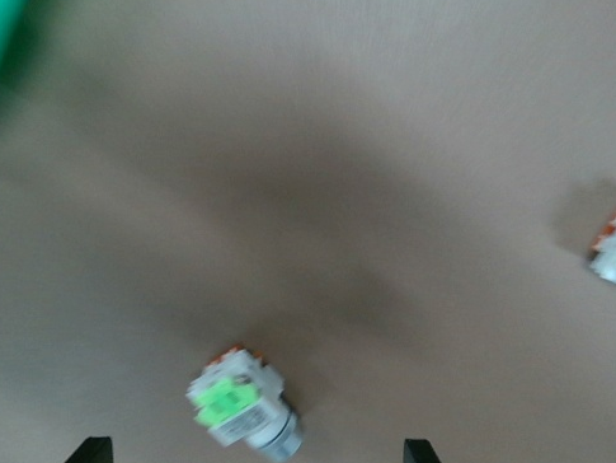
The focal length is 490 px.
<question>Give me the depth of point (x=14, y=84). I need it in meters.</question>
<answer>0.214m</answer>
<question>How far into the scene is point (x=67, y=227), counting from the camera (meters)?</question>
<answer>0.238m</answer>
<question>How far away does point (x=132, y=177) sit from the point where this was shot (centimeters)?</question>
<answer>22.9cm</answer>
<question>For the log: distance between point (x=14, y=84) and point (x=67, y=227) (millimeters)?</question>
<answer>67mm</answer>
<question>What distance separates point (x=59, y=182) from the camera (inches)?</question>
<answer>9.1in</answer>
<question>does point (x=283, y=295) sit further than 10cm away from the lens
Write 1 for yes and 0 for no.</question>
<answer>1</answer>
